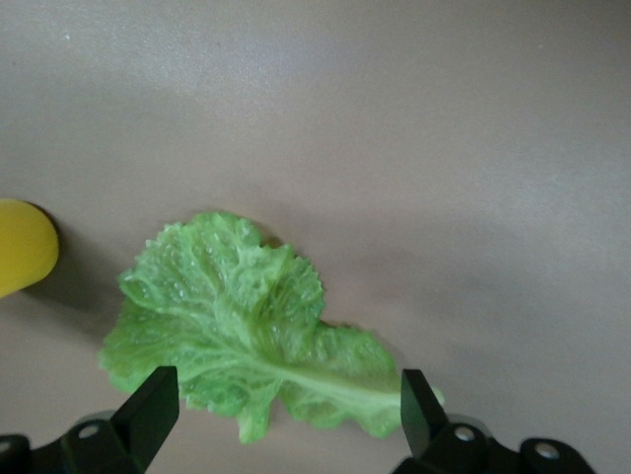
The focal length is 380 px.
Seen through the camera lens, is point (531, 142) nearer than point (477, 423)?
Yes

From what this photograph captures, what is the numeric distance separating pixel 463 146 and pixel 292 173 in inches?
3.50

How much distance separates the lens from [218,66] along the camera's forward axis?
0.612 feet

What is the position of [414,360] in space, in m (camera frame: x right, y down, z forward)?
(0.056, 0.071, 0.221)

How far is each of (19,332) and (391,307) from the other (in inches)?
8.45

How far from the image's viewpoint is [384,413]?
190 mm

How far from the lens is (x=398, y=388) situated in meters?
0.186

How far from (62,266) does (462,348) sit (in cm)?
23.0

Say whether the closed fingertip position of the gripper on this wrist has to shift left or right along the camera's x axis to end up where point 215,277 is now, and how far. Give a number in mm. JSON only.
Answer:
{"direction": "left", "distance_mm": 41}

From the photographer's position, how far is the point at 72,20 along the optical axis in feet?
0.600

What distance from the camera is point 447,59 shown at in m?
0.185

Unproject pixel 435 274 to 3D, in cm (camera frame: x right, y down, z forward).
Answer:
(6.4, 1.9, 20.9)

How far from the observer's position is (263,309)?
0.639ft

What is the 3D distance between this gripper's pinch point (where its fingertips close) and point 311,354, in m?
0.040

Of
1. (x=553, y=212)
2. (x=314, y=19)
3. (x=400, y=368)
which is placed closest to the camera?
(x=314, y=19)

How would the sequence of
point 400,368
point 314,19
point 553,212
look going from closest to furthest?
point 314,19 → point 553,212 → point 400,368

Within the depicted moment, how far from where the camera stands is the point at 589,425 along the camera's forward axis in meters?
0.230

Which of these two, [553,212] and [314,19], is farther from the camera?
[553,212]

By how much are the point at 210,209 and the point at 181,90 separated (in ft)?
0.200

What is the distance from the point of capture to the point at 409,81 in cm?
18.8

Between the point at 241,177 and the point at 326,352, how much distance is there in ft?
0.338

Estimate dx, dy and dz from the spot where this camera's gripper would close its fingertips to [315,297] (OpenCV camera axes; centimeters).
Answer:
(1.0, -2.8, 4.4)

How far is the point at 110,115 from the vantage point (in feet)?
0.630

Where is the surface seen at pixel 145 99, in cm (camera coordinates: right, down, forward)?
(-8.7, -7.0, 19.0)

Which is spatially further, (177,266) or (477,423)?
(477,423)

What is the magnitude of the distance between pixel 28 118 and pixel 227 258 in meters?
0.124

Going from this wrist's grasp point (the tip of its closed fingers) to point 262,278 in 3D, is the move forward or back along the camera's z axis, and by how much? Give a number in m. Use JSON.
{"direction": "forward", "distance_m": 0.026}
